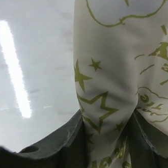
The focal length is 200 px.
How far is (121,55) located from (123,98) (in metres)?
0.024

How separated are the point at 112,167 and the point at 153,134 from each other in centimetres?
5.0

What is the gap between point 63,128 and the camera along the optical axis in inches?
4.09

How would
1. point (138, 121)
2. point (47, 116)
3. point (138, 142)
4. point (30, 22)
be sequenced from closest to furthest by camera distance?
point (138, 142), point (138, 121), point (30, 22), point (47, 116)

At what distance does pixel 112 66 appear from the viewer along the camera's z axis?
108 mm

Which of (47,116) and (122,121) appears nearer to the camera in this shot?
(122,121)

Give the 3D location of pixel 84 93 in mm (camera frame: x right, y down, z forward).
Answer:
(1, 5, 110)

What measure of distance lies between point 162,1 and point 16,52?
0.317 ft

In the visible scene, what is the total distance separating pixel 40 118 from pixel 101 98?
0.234 ft

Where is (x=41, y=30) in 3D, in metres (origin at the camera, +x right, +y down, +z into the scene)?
(-0.027, -0.034, 0.131)

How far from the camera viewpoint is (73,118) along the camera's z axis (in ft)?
0.389

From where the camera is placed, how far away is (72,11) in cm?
12.6

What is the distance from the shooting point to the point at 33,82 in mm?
148

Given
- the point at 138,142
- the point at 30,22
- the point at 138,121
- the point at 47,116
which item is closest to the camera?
the point at 138,142

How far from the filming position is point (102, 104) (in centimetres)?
10.9

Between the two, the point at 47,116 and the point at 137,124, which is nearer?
the point at 137,124

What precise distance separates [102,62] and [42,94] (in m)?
0.063

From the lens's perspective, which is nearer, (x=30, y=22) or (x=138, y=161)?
(x=138, y=161)

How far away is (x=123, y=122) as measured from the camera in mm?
117

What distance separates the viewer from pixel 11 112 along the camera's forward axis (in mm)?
159

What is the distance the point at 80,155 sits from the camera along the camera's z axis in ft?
0.343

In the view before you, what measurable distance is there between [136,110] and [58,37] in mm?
70

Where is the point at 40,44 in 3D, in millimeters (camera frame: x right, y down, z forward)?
(-28, -26, 136)
